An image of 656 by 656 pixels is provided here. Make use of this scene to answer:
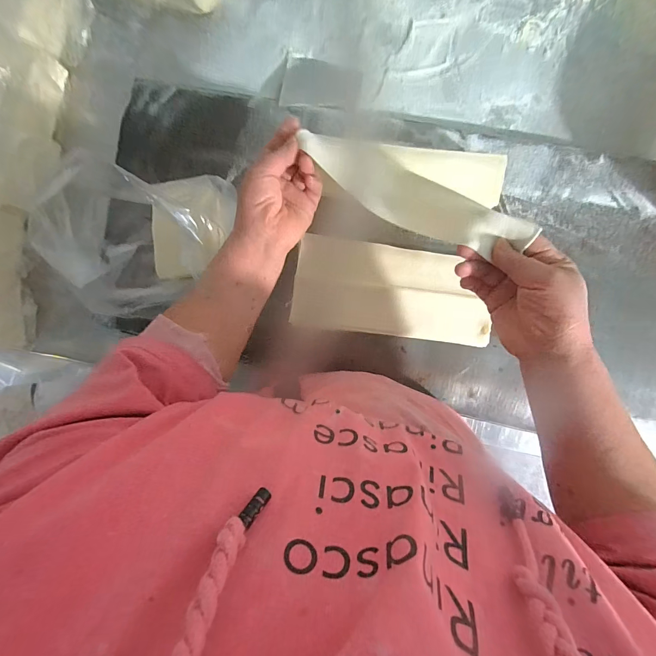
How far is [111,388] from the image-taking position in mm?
262

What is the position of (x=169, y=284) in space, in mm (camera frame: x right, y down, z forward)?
(-221, -61, 483)

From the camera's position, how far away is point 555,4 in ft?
1.46

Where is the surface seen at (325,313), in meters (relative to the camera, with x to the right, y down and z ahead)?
(-0.004, -0.020, 0.470)

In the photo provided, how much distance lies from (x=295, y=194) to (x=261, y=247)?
0.09 metres

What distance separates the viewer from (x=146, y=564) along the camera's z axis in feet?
0.46

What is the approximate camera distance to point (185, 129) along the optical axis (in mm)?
490

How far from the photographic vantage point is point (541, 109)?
1.494 feet

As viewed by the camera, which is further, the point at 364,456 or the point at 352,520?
the point at 364,456

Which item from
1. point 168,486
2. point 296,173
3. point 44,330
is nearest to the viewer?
point 168,486

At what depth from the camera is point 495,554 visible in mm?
177

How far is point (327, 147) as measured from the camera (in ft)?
1.20

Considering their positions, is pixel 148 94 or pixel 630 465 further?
pixel 148 94

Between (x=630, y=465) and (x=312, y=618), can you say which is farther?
(x=630, y=465)

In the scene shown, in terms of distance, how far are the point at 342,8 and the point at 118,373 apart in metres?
0.55

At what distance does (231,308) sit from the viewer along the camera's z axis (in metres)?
0.33

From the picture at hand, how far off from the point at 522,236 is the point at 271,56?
43.4cm

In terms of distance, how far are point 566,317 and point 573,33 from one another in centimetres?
42.7

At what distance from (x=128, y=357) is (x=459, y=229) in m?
0.30

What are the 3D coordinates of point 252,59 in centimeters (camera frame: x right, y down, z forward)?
(-10.8, -38.1, 49.1)

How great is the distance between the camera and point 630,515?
25.4cm

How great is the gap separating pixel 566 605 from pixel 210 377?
0.916 ft

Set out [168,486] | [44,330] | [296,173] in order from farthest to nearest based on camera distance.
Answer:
[44,330]
[296,173]
[168,486]
